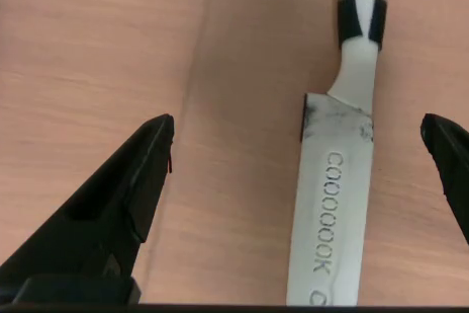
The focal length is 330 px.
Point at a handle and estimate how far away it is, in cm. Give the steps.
Pixel: (361, 2)
Edge pixels: (338, 28), (382, 32)
Size in the image = √((382 - 338)² + (32 - 28)²) = 44 px
Real size ≈ 2.9 cm
Distance = focal length × real size / size in the image = 330 × 2.9 / 44 = 21.8 cm
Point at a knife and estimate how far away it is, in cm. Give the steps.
Pixel: (327, 238)
Edge pixels: (303, 123), (372, 130)
Size in the image = √((372 - 303)² + (130 - 123)²) = 69 px
Real size ≈ 4.3 cm
Distance = focal length × real size / size in the image = 330 × 4.3 / 69 = 20.6 cm
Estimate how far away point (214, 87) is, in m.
0.233
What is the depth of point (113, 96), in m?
0.232
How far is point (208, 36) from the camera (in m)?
0.242
